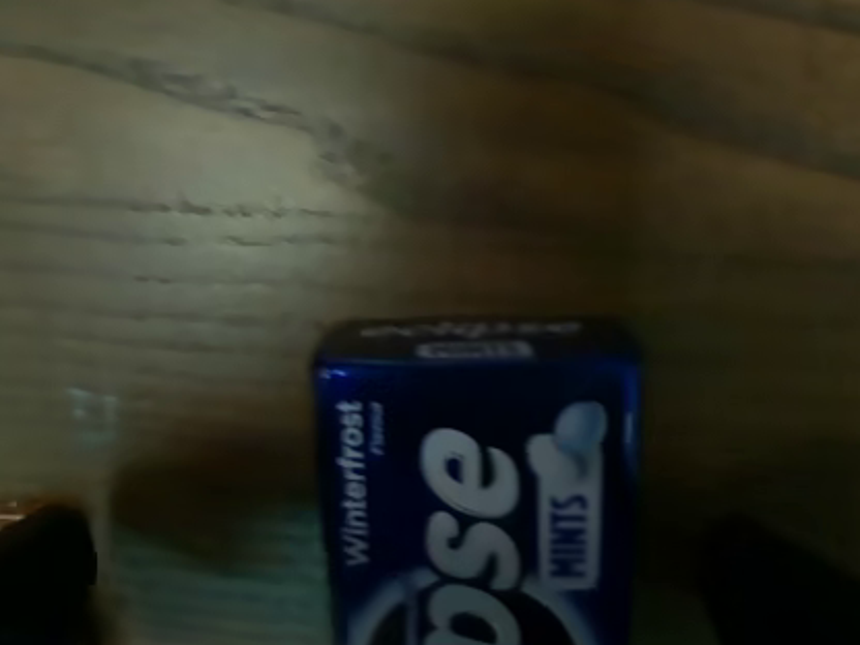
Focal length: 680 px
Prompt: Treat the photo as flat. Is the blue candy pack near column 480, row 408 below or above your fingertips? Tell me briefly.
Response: In the photo, the blue candy pack near column 480, row 408 is above the fingertips.

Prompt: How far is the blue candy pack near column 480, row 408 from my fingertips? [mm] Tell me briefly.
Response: That's about 30 millimeters.

